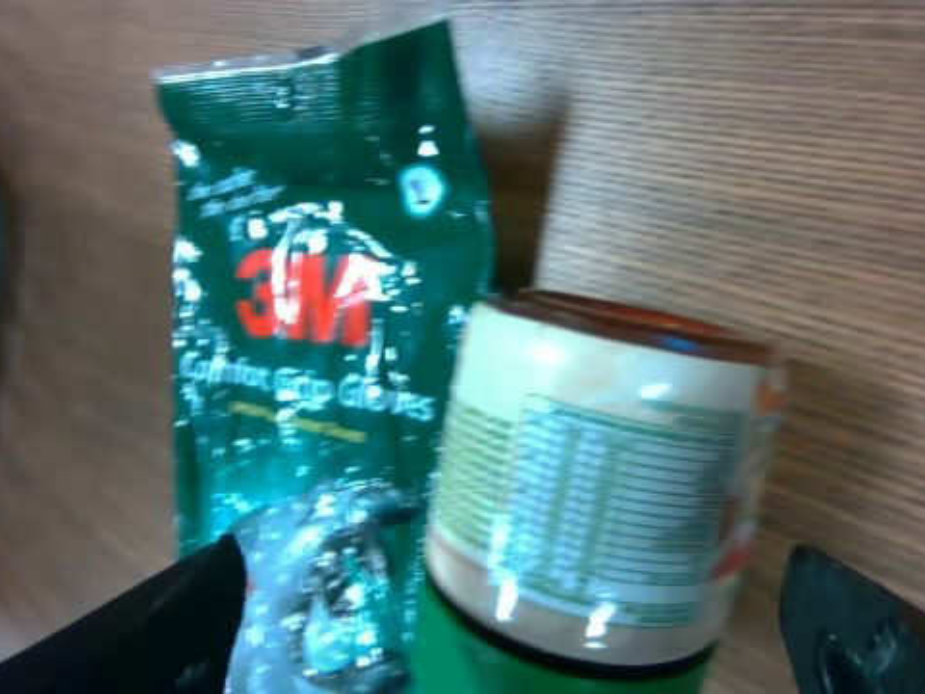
Find the gripper displacement, left-right and up-down in the camera view, that aligns it with the teal packet at (332, 251). Report lengths in cm. Return JSON. Positive means right and up.
Answer: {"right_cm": -5.8, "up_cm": 1.6}
Given the gripper's current pointing direction, how far ahead of the fingertips is the teal packet at (332, 251) (cm)? Return JSON.
Answer: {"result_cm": 12.2}
